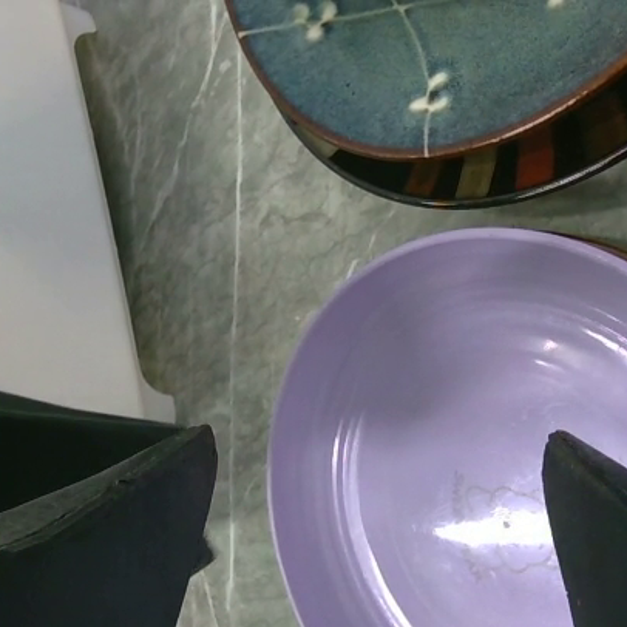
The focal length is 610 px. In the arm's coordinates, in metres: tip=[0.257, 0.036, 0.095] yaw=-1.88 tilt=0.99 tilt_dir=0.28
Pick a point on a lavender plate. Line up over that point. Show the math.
Lavender plate: at (479, 340)
Spot straight below the gripper: (536, 400)
Offset right in the image ≈ -0.020 m
Offset up in the image ≈ 0.021 m
Image right, in the arm's axes = (cos(yaw), sin(yaw)) = (cos(-1.88), sin(-1.88)) = (-0.304, -0.953)
Image up, in the arm's axes = (-sin(yaw), cos(yaw)) = (0.953, -0.304)
Move = offset right × image right + offset up × image up = -0.020 × (-0.304, -0.953) + 0.021 × (0.953, -0.304) = (0.026, 0.013) m
New position = tip + move = (0.257, 0.036) + (0.026, 0.013) = (0.283, 0.049) m
Distance to move = √(0.026² + 0.013²) = 0.029 m
Lined up to begin with (within 0.02 m)? 0.029 ≥ 0.02, so no
